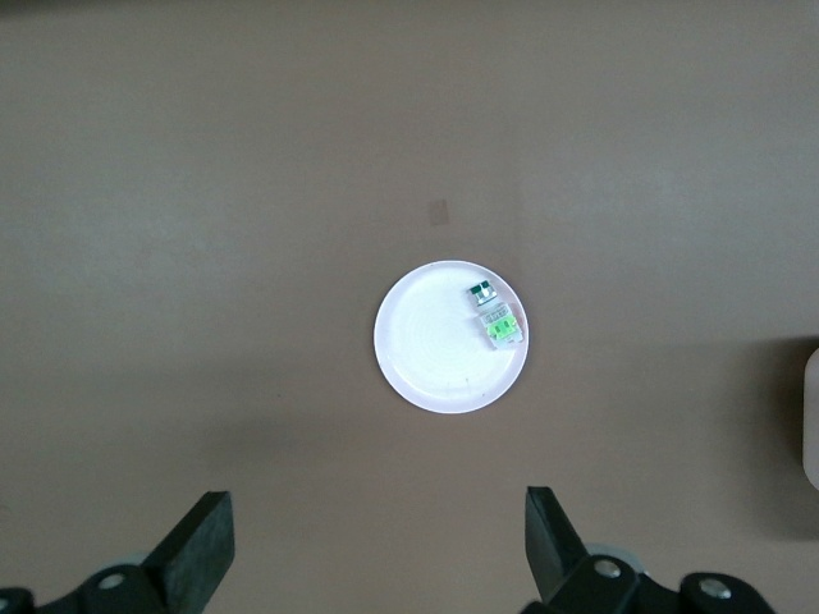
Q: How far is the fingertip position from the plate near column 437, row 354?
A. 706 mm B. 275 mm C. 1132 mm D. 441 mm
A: D.
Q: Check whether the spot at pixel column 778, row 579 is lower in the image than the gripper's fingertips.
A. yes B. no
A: A.
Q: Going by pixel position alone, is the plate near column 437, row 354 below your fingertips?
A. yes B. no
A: B.
